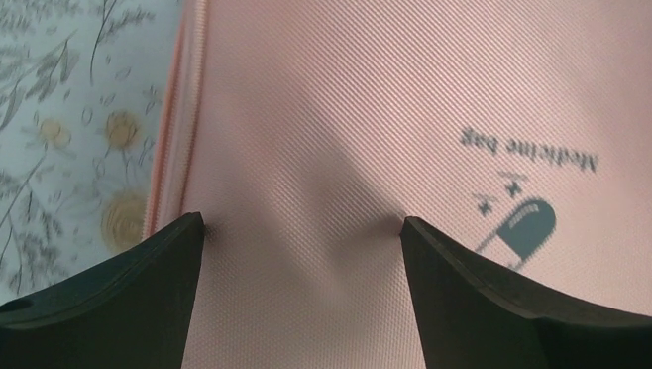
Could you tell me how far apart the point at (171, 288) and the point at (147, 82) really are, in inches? Best guess: 6.2 inches.
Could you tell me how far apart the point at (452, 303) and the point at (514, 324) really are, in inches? Best guess: 1.2 inches.
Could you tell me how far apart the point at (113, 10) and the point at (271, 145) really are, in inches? Best guess: 5.9 inches.
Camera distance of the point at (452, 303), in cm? Depth: 10.1 centimetres.
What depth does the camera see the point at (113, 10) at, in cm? Roughly 22.6 centimetres from the viewpoint.
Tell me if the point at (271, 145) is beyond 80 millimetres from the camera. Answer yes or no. Yes.
